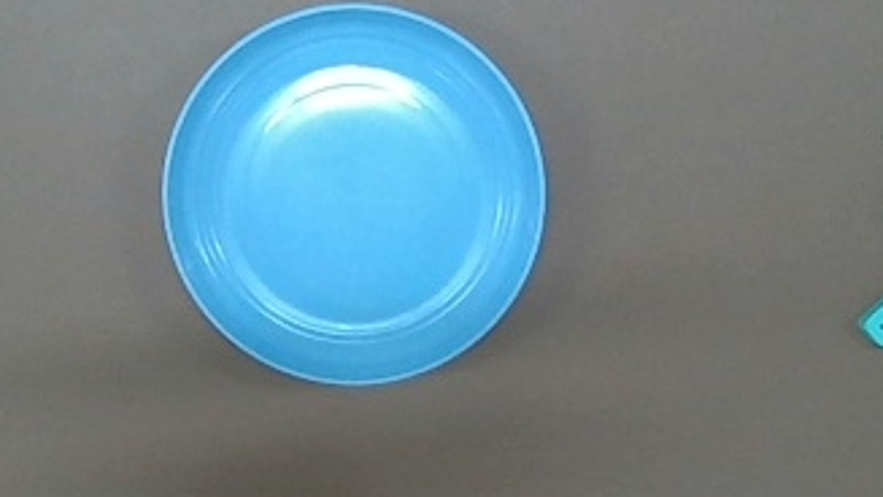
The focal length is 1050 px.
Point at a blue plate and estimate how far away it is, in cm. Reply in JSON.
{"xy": [355, 163], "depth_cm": 55.7}
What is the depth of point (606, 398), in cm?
58.4
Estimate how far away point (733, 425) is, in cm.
58.8
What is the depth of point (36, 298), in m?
0.569
